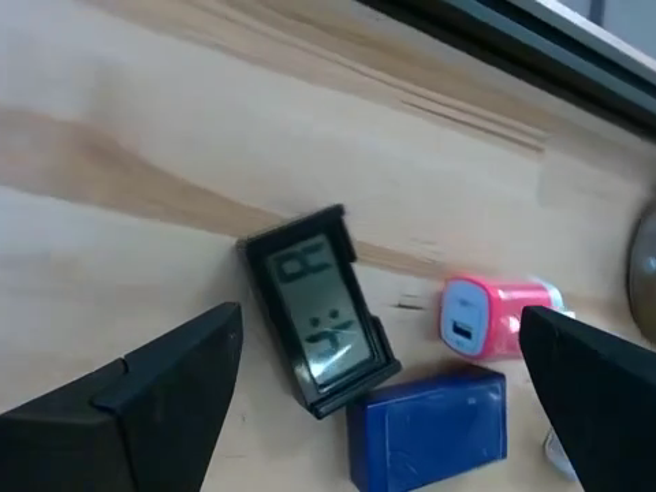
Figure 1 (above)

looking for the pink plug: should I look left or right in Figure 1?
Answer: right
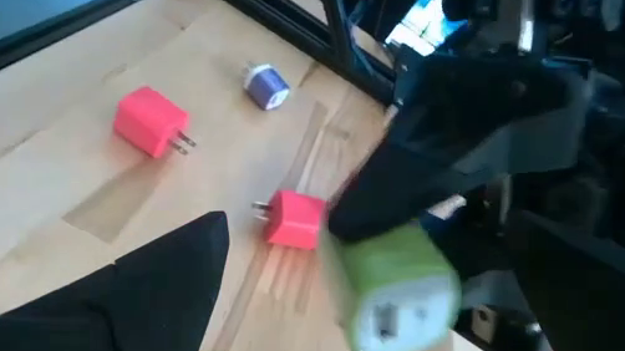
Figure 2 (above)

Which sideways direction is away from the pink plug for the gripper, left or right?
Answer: right
